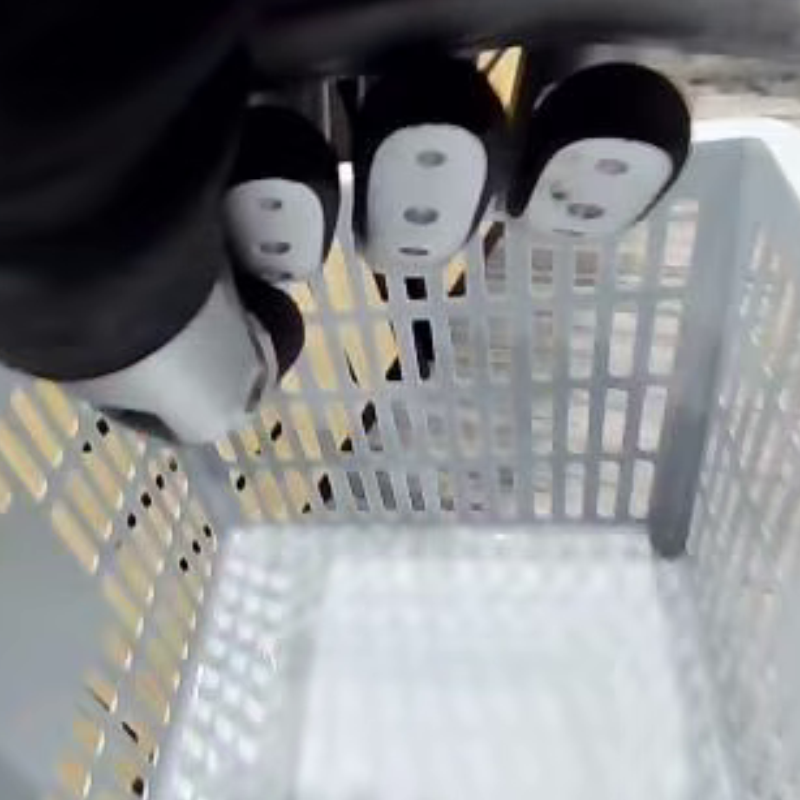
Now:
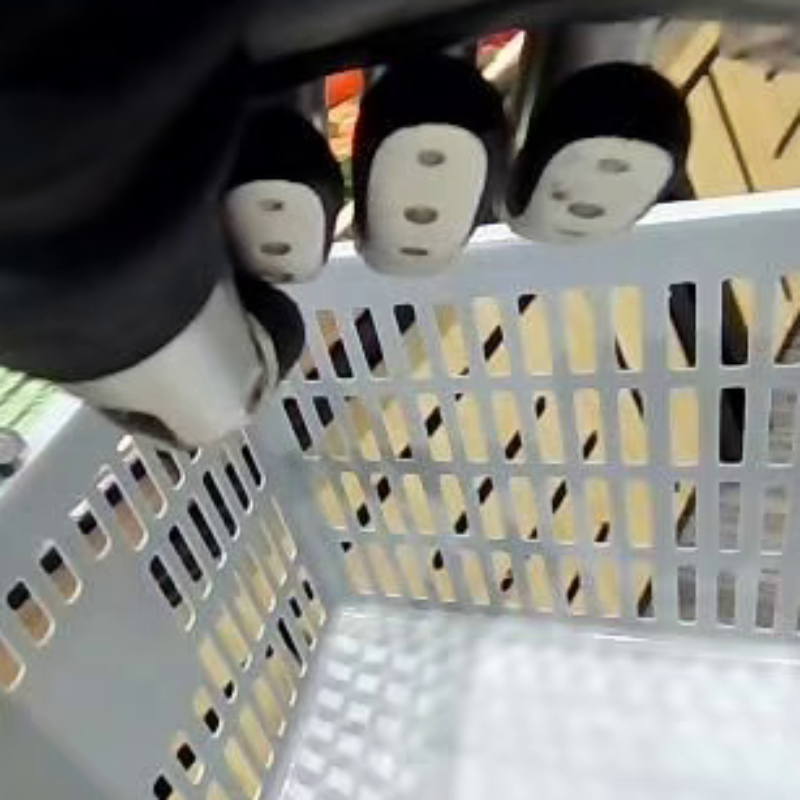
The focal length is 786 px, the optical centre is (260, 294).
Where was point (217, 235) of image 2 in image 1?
on the gripper
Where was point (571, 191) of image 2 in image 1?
on the gripper
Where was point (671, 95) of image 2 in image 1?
on the gripper
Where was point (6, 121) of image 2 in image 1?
on the gripper
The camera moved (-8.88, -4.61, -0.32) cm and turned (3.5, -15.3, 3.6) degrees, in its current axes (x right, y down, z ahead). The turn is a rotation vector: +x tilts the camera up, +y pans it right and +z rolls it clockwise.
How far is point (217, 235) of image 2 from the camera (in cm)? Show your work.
Same point in image 1: it moves with the camera, so can't triangulate
Depth by eye: about 8.2 cm
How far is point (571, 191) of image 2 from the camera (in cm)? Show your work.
Same point in image 1: it moves with the camera, so can't triangulate
Depth by eye: about 9.1 cm
